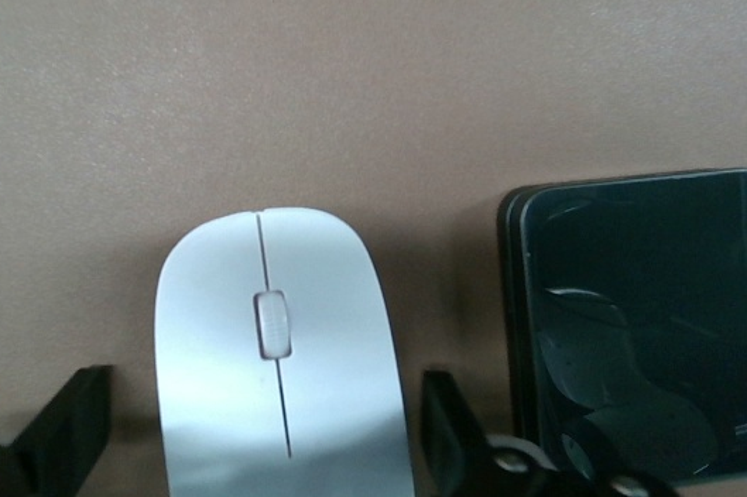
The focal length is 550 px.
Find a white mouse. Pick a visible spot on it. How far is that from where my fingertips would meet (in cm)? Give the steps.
Where the fingertips would meet: at (265, 385), depth ≈ 16.4 cm
White mouse: at (273, 377), depth ≈ 13.1 cm
Ahead = object depth − fingertip depth = 13.1 − 16.4 = -3.3 cm
Right of the fingertips ≈ 0.4 cm
Down from the fingertips ≈ -1.4 cm
Straight-line distance = √(ahead² + right² + down²) = √((-3.3)² + 0.4² + (-1.4)²) = 3.6 cm
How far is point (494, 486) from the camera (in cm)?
9.8
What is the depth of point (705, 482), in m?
0.148
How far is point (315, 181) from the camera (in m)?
0.153
